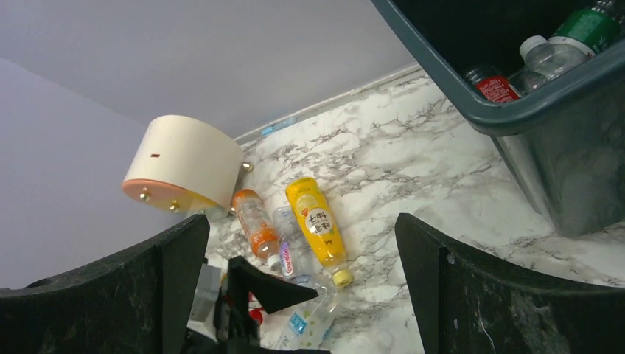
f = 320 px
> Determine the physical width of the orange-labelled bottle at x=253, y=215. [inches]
2.3
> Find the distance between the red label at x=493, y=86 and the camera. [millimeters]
398
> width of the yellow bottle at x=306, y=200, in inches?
2.3
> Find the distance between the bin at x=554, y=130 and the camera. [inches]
7.0
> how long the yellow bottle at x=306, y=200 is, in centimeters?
21.6
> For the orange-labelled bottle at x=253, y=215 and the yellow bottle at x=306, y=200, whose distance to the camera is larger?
orange-labelled bottle
